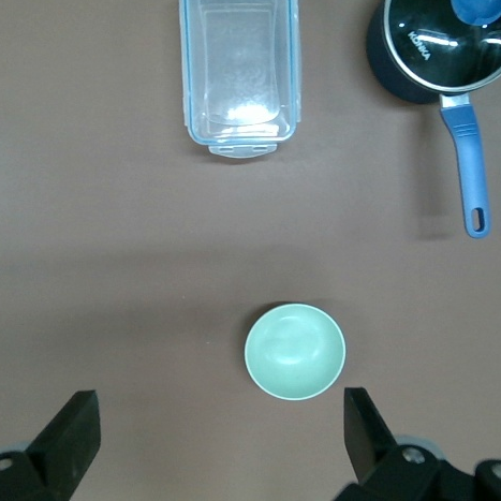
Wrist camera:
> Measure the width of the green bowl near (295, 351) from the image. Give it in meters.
0.143 m
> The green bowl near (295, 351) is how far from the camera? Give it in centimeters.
61.1 cm
